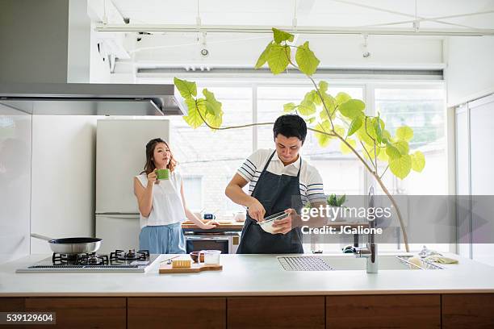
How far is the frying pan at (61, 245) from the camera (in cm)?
227.9
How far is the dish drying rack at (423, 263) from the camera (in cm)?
237.7
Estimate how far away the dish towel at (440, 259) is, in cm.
237.9
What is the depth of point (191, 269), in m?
2.107
